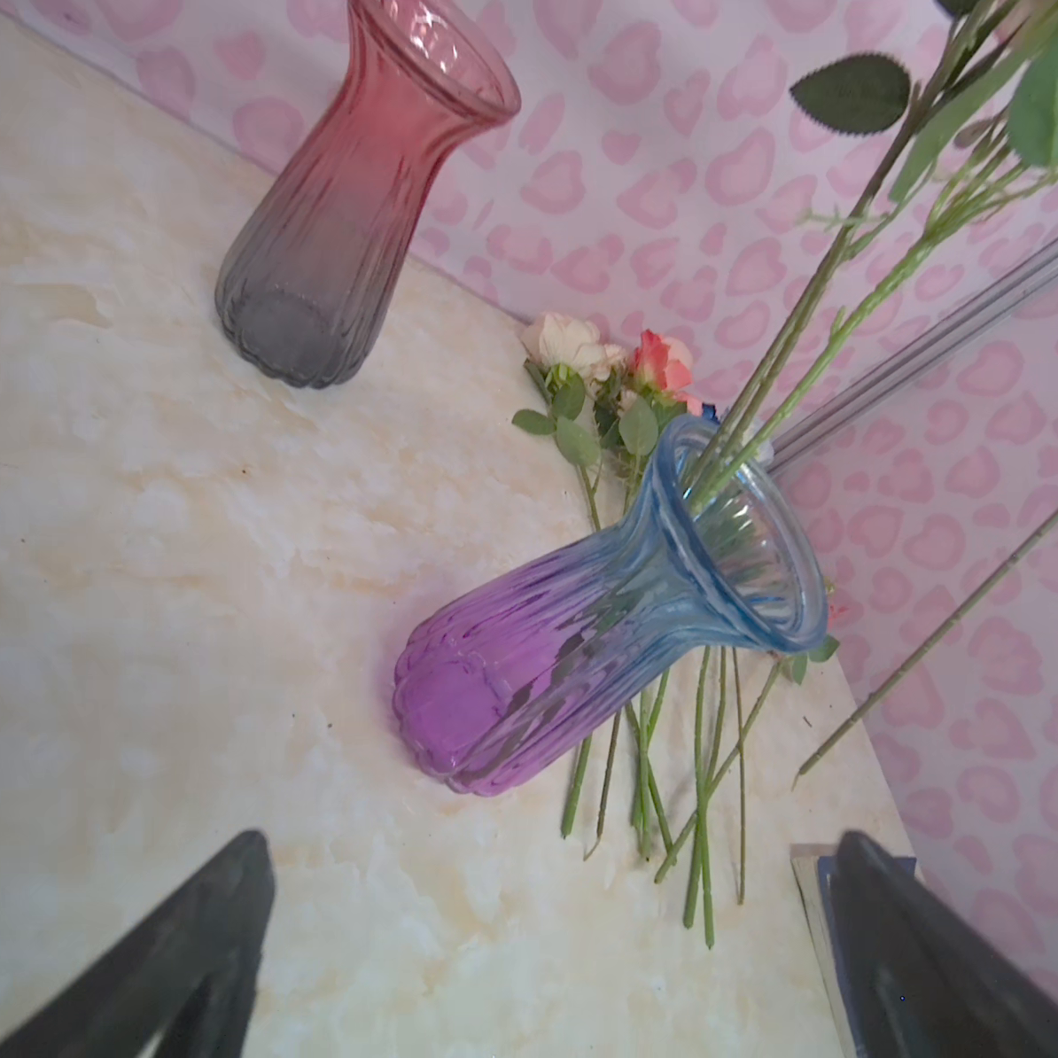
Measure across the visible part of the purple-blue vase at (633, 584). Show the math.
Real size ≈ 22.4 cm
Edges: (393, 696), (791, 512)
Size in pixels = sqrt((791 - 393)^2 + (696 - 512)^2) = 438 px
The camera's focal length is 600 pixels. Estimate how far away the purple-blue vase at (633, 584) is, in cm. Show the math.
Distance from the camera = focal length * real size / size in pixels = 600 * 22.4 / 438 = 30.7 cm
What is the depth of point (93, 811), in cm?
24.1
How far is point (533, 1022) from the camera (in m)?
0.31
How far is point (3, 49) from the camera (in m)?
0.39
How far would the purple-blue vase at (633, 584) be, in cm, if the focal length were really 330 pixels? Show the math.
Distance from the camera = focal length * real size / size in pixels = 330 * 22.4 / 438 = 16.9 cm
